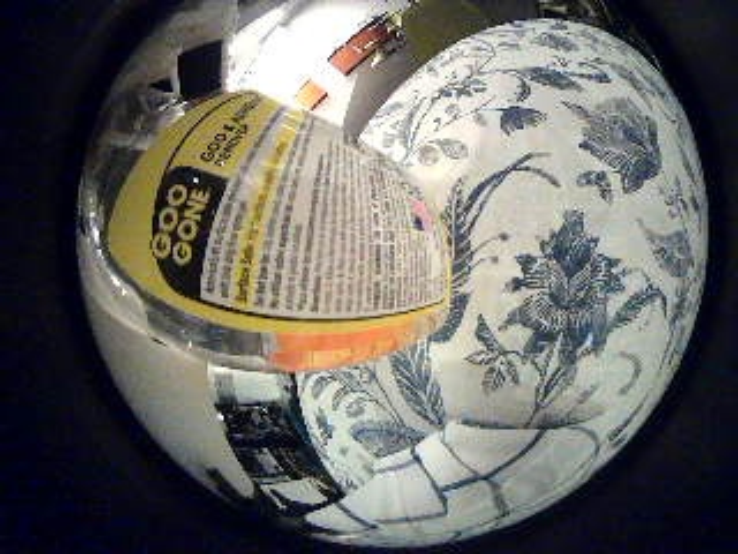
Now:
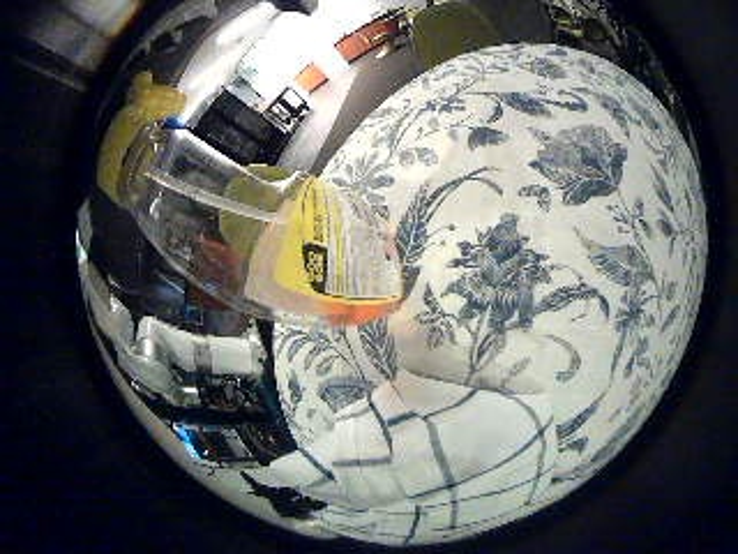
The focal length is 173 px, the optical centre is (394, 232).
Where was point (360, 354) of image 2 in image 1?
[398, 399]
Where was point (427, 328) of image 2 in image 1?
[483, 371]
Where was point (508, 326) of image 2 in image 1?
[580, 354]
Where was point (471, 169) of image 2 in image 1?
[514, 158]
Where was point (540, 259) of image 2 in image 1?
[613, 265]
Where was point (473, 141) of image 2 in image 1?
[507, 125]
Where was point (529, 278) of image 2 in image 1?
[603, 290]
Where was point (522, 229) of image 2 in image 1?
[590, 228]
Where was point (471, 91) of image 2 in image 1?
[487, 70]
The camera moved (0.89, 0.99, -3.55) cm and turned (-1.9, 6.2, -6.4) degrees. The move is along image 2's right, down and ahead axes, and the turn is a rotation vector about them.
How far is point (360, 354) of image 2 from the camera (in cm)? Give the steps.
Same point in image 1: (398, 399)
Lens distortion: too large to triangulate
Depth ≈ 13.3 cm
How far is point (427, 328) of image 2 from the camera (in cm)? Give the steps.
Same point in image 1: (483, 371)
Lens distortion: too large to triangulate
Depth ≈ 11.7 cm
